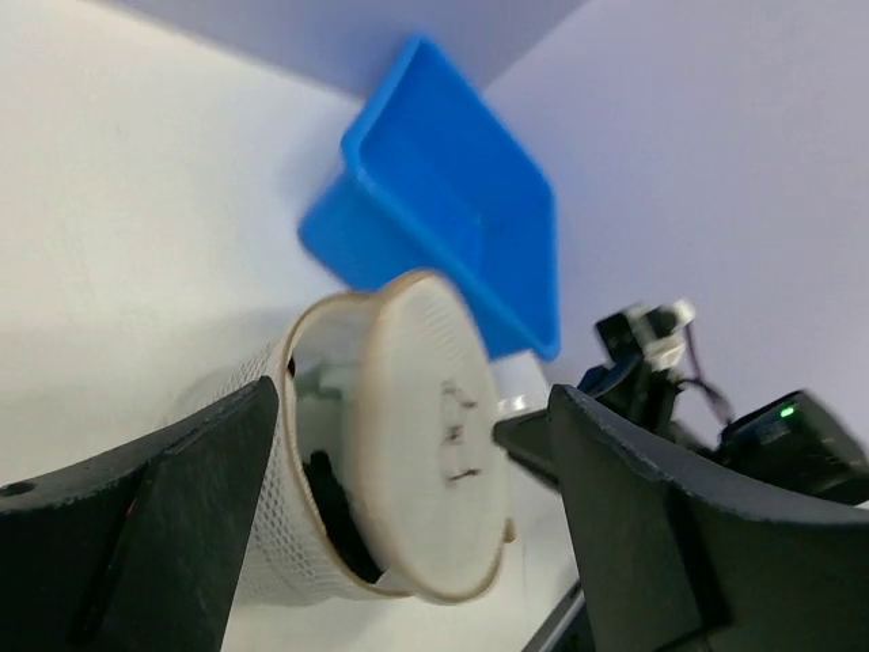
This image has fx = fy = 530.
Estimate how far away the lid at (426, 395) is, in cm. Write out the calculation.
Real size ~ 15.3 cm
Endpoints: (426, 275), (426, 598)
Apparent size = 598 - 275 = 323 px
Distance = focal length * real size / apparent size = 530 * 15.3 / 323 = 25.1 cm
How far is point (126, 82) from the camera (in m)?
0.45
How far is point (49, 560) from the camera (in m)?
0.06
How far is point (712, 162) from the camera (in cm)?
68.8
